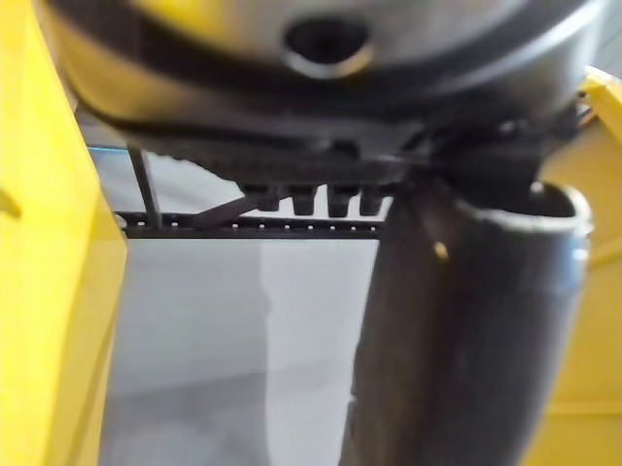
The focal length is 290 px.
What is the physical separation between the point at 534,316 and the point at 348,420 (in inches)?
2.66

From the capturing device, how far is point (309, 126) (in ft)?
0.158

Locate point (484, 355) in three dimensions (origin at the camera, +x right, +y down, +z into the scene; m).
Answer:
(0.026, 0.017, 0.046)

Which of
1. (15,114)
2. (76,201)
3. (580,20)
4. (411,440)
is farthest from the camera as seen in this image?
(76,201)

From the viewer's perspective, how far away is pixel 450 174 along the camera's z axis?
50 mm

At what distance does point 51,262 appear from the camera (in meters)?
0.284

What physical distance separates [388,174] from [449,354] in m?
0.037

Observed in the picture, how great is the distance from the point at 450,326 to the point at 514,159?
0.029 m

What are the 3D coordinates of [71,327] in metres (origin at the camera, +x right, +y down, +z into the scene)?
(-0.291, 0.092, 0.332)

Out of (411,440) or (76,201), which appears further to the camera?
(76,201)

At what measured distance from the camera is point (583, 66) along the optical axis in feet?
0.142

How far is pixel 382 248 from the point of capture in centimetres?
6.4

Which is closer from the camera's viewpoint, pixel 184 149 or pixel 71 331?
pixel 184 149

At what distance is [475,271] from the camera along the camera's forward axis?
4.4cm

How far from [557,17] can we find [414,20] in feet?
0.062

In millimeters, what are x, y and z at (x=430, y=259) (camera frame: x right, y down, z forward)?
(18, 2, 49)

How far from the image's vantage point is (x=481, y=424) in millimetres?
51

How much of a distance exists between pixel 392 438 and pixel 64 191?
378mm

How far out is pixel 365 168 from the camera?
0.062 metres

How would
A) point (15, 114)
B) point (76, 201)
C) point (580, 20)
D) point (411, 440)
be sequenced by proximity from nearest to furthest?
point (580, 20)
point (411, 440)
point (15, 114)
point (76, 201)

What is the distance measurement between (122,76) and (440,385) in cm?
7.1

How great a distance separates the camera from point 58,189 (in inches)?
11.23

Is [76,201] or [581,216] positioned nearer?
[581,216]
